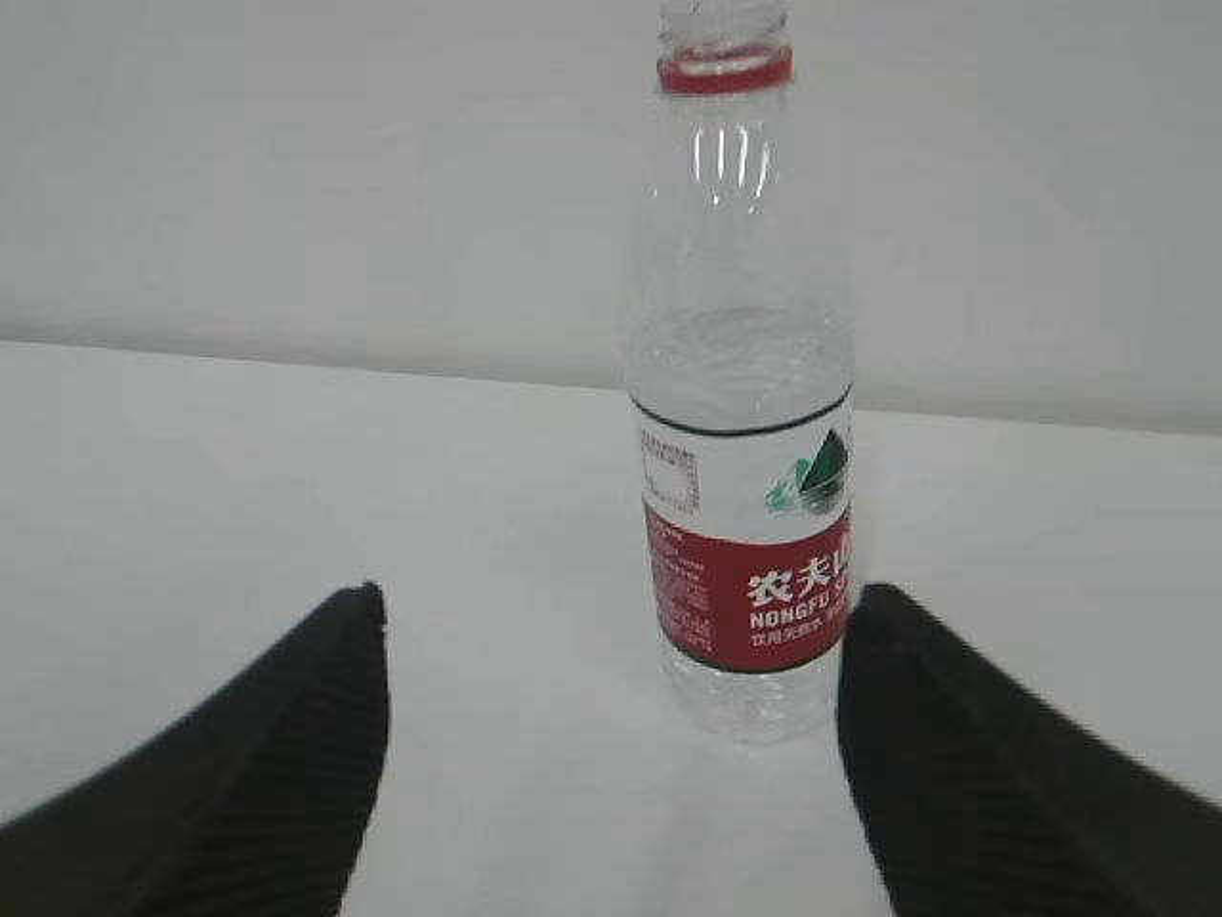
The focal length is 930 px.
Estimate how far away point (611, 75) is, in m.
0.431
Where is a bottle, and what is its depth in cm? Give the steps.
Location: (736, 329)
Opposite edges: (625, 371), (852, 371)
Apparent size = 852 − 625 = 227 px
True size ≈ 6.1 cm
Depth = focal length × true size ÷ apparent size = 930 × 6.1 ÷ 227 = 25.0 cm
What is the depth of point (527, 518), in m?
0.421
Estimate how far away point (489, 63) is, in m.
0.447
